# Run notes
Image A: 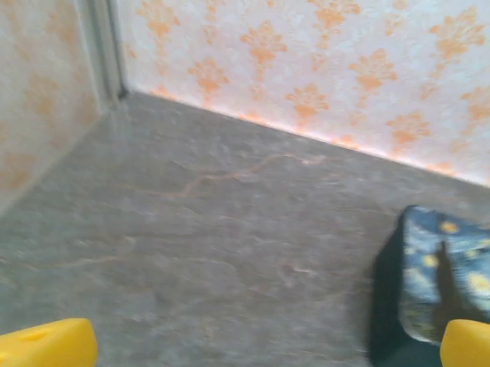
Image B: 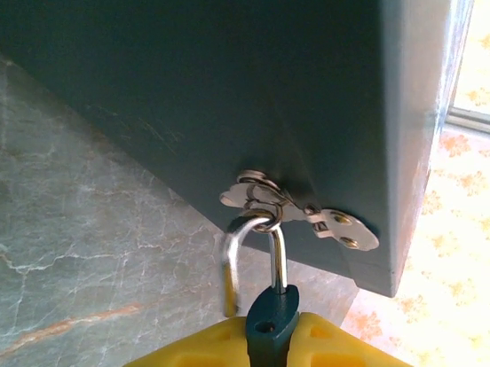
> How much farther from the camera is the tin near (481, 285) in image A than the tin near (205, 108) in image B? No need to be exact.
20cm
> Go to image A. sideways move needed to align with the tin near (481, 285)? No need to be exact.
right 16cm
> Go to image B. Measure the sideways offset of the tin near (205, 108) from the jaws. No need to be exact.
left 1cm
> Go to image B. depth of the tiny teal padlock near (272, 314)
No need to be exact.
8cm
